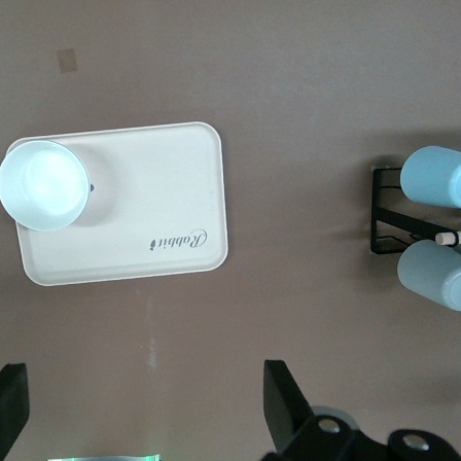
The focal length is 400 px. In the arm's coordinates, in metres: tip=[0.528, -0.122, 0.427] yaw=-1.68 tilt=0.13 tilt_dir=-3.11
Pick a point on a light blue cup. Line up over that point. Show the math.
Light blue cup: at (440, 177)
Where the gripper would land: (160, 196)
Gap right in the picture: about 0.326 m
Gap up in the picture: about 0.037 m
Picture right, in the arm's axes = (cos(yaw), sin(yaw)) = (cos(-1.68), sin(-1.68)) = (-0.109, -0.994)
Picture up, in the arm's axes = (-sin(yaw), cos(yaw)) = (0.994, -0.109)
Move = gap right * picture right + gap up * picture up = 0.326 * (-0.109, -0.994) + 0.037 * (0.994, -0.109) = (0.001, -0.328) m
New position = tip + move = (0.528, -0.122) + (0.001, -0.328) = (0.529, -0.450) m
Distance to move = sqrt(0.001^2 + (-0.328)^2) = 0.328 m
Lined up before moving (within 0.02 m)? 0.328 >= 0.02, so no
